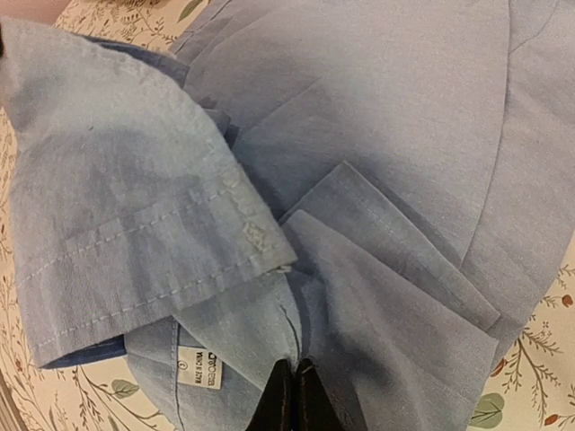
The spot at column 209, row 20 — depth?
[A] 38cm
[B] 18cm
B
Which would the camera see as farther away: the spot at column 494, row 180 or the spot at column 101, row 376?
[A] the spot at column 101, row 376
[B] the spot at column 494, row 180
A
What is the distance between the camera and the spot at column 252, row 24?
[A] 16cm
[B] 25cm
A
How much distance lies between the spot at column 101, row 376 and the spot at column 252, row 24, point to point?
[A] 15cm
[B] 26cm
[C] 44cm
B
